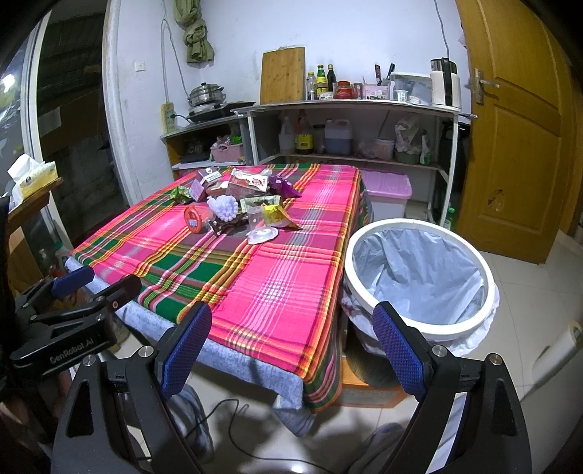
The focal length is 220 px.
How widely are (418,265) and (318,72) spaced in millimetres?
1313

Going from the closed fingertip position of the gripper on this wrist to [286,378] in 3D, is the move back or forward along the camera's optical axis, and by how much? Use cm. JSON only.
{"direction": "forward", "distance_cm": 2.9}

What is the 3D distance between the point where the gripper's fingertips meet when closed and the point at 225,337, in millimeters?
90

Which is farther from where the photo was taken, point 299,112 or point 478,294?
point 299,112

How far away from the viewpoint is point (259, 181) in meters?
0.414

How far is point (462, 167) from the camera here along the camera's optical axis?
2.867 ft

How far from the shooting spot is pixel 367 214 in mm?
650

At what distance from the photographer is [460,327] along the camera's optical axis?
7.30 inches

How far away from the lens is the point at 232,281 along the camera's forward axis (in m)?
0.246

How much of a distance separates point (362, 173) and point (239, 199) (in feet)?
3.035

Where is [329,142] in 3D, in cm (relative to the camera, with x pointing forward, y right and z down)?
(122.2, 23.1, -61.1)

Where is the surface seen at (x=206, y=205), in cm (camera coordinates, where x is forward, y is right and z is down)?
(46.1, -18.4, -8.7)

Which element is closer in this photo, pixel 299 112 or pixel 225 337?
pixel 225 337

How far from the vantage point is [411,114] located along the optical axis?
0.886 m

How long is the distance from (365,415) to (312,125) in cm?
145.3

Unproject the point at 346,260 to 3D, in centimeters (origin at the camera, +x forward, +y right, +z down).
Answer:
(29.7, 7.6, 2.1)

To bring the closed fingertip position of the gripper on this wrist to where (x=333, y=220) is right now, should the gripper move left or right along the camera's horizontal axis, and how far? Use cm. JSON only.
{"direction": "right", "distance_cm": 6.7}

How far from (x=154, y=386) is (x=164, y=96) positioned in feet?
5.844

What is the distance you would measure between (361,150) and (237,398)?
132.3 centimetres

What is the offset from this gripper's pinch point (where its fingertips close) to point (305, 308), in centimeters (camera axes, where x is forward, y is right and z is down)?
(8.0, 1.4, 2.4)

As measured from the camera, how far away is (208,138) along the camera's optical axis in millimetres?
1356

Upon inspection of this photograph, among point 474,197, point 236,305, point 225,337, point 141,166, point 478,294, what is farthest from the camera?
point 141,166

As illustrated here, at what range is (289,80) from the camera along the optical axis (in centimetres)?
116.6

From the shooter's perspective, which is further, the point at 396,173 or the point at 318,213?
the point at 396,173

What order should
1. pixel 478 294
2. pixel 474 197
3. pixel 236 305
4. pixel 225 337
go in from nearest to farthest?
pixel 225 337 → pixel 236 305 → pixel 478 294 → pixel 474 197

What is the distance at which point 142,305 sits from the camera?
0.221 metres

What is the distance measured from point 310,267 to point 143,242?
0.310 m
